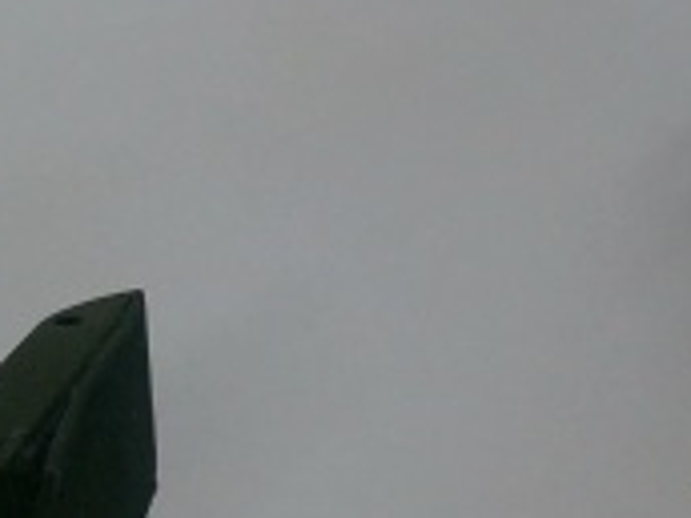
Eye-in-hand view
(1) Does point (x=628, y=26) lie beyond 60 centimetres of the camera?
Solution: no
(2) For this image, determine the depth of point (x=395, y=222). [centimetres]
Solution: 30 centimetres, roughly.
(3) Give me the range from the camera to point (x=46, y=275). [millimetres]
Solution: Roughly 253 millimetres.
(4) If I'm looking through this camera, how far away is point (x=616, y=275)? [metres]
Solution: The camera is 0.31 metres from point (x=616, y=275).
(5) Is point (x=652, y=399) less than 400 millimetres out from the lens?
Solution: yes
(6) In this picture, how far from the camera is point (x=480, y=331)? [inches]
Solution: 11 inches or so.
